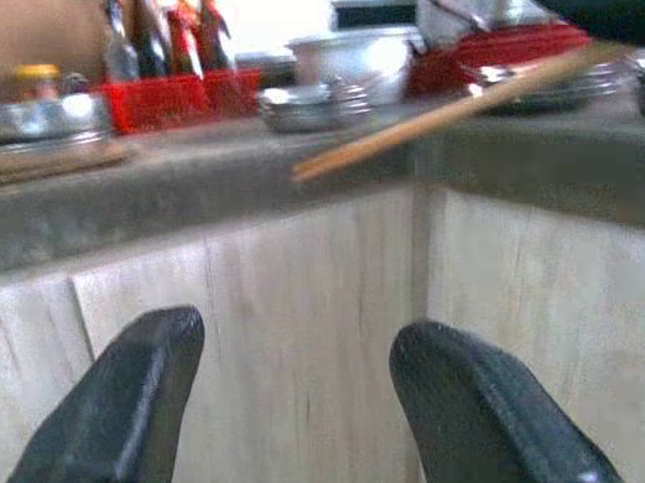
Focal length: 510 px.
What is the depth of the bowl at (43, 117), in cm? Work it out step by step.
True size: about 3.9 cm
Endpoints: (41, 100), (46, 139)
Size in the image = sqrt((46 - 41)^2 + (139 - 100)^2) = 39 px
Depth = focal length * true size / size in the image = 510 * 3.9 / 39 = 51.0 cm
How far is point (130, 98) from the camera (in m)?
0.832
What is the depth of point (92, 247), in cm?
53.9
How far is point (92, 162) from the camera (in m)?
0.545
